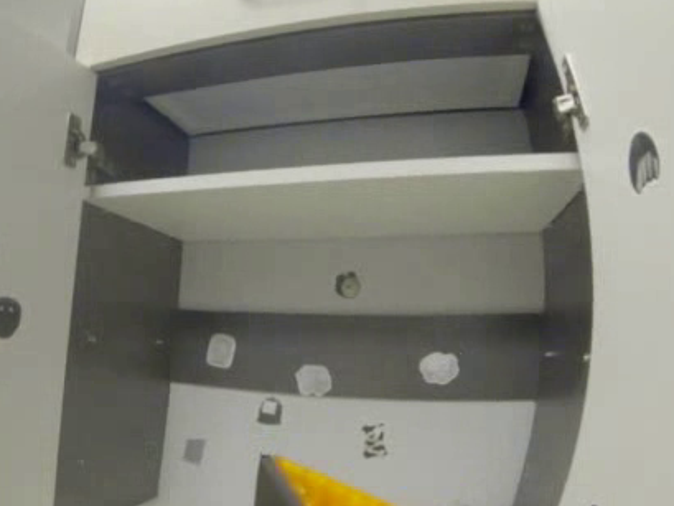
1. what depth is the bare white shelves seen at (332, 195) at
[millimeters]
The bare white shelves seen at (332, 195) lies at roughly 455 mm from the camera.
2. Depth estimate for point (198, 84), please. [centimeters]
Point (198, 84) has a depth from the camera of 53.9 cm.
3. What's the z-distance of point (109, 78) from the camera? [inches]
In camera coordinates, point (109, 78) has a depth of 19.9 in.
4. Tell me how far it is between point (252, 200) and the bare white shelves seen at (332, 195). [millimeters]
The bare white shelves seen at (332, 195) lies at a distance from point (252, 200) of about 74 mm.
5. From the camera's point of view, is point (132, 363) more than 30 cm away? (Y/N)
Y
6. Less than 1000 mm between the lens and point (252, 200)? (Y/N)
Y
